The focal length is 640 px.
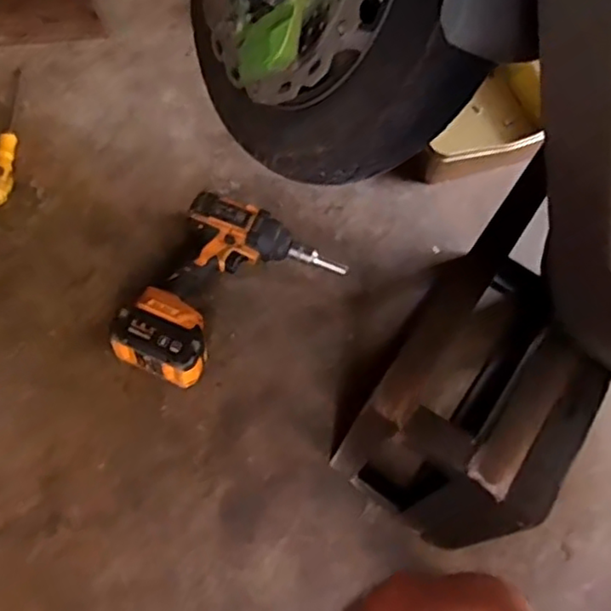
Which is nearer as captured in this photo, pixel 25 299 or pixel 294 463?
pixel 294 463

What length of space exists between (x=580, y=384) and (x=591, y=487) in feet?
0.944

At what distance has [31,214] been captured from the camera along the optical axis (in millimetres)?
860

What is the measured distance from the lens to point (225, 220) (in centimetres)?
80.2

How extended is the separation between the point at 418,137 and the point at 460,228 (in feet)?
1.510

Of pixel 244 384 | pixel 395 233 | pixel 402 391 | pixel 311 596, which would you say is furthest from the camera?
pixel 395 233

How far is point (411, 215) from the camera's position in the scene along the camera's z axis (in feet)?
2.935

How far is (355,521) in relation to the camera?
2.393 ft

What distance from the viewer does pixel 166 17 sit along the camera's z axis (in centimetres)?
105.3

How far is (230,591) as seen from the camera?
69.4cm

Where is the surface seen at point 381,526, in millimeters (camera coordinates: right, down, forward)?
(82, 241, 729)

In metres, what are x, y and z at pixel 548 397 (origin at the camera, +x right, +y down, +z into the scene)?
(0.199, 0.075, 0.555)

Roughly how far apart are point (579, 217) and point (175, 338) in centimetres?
46.2

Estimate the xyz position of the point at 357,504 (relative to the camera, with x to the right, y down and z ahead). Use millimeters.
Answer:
(56, 220, 734)

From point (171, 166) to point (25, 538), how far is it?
0.518 m

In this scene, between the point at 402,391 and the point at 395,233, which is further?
the point at 395,233

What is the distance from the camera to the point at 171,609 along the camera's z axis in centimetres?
68.6

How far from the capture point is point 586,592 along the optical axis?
2.454ft

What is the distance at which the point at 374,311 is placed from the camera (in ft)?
2.793

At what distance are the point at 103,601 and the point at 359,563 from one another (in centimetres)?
27.6

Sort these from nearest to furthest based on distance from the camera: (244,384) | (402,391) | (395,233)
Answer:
1. (402,391)
2. (244,384)
3. (395,233)

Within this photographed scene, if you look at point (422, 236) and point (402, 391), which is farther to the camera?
point (422, 236)

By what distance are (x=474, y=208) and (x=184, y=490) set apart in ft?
1.782
